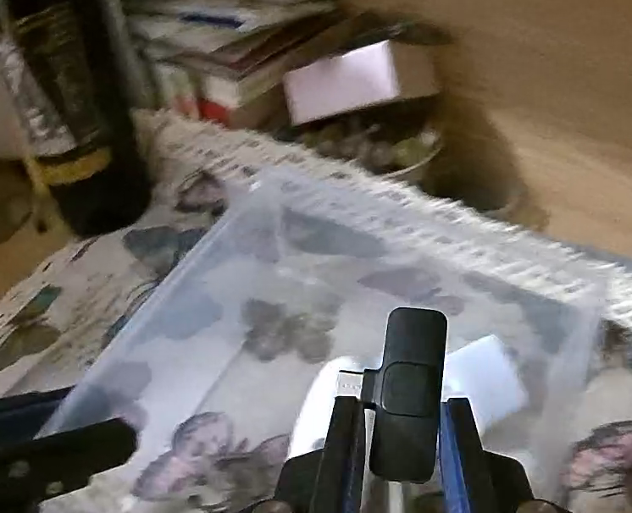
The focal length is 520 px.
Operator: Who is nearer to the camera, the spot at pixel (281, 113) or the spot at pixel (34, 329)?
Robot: the spot at pixel (34, 329)
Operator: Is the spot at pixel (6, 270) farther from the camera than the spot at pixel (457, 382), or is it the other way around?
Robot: the spot at pixel (6, 270)
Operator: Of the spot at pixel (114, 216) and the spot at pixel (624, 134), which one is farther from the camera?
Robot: the spot at pixel (114, 216)
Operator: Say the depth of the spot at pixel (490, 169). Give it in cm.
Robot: around 34.9 cm
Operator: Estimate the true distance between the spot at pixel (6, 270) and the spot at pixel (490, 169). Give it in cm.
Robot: around 35.9 cm
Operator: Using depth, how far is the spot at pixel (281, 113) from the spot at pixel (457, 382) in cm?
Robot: around 20.9 cm
